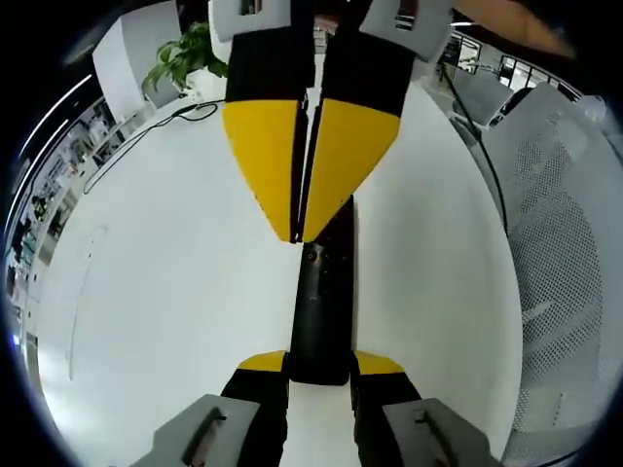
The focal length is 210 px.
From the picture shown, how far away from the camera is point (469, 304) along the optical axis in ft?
0.436

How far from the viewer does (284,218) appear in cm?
6.3

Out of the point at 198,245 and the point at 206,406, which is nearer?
the point at 206,406

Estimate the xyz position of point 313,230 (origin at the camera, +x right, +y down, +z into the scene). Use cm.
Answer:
(-0.3, -0.6, 6.7)

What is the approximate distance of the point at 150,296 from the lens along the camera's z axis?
0.483 feet

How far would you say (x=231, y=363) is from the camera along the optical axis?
122 millimetres

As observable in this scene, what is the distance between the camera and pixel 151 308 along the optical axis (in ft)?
0.462

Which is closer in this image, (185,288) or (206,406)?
(206,406)

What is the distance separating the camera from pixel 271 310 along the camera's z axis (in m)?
0.142

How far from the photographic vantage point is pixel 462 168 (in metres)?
0.214

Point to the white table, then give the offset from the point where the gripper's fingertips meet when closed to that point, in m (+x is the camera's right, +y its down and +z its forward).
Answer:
(175, 292), offset (-0.131, -0.009, 0.025)

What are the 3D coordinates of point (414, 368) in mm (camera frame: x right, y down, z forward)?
(64, 84, 115)

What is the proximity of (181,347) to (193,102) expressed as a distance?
74.1 centimetres

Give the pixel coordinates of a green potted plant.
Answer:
[190, 53]

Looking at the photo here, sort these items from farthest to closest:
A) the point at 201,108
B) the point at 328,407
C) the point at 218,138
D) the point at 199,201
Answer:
the point at 201,108, the point at 218,138, the point at 199,201, the point at 328,407

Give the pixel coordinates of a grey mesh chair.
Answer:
[560,263]

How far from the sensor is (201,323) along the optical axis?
5.37 inches

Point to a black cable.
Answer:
(146, 131)

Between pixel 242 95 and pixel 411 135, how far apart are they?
0.291 meters

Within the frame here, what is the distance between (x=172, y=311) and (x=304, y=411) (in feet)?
0.446

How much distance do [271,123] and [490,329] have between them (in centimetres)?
19.9
